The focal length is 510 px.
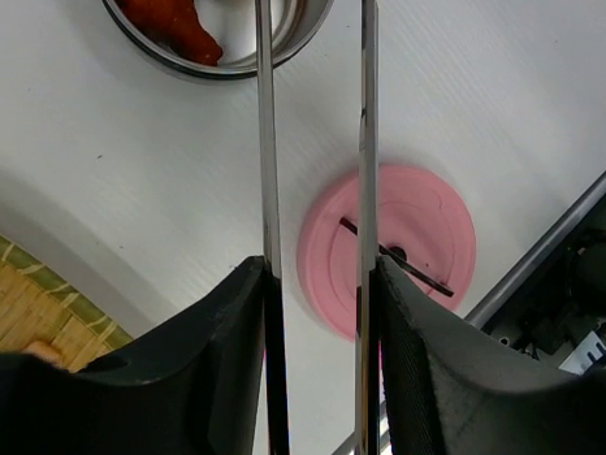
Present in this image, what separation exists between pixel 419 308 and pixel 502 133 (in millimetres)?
292

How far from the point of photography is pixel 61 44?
276 millimetres

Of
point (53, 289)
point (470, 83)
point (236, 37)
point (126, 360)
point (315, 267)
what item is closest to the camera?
point (126, 360)

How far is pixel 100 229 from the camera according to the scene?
0.298m

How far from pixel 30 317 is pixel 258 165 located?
0.153 meters

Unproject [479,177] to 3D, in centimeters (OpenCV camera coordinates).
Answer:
(12.6, -3.6, 35.8)

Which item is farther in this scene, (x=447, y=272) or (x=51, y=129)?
(x=447, y=272)

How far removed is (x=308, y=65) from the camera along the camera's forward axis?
0.313 metres

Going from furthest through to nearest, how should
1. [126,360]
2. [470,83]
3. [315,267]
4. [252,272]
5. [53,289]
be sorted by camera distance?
[470,83] > [315,267] > [53,289] > [252,272] > [126,360]

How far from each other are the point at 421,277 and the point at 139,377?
290 mm

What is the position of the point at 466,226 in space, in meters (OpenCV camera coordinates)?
(0.111, -0.001, 0.342)

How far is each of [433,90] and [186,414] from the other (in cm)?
31.6

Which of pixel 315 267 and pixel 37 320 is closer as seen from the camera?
pixel 37 320

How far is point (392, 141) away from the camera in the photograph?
0.336 meters

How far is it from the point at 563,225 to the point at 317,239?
7.90 inches

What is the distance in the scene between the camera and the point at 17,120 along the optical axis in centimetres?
27.7

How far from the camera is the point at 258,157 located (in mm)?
315

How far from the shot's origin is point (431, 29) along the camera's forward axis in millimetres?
330

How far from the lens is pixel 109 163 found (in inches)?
11.55

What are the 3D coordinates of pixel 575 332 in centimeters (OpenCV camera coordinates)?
(21.2, 8.2, 39.2)

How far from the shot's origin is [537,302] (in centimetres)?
37.8

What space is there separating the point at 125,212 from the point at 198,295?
0.067 metres
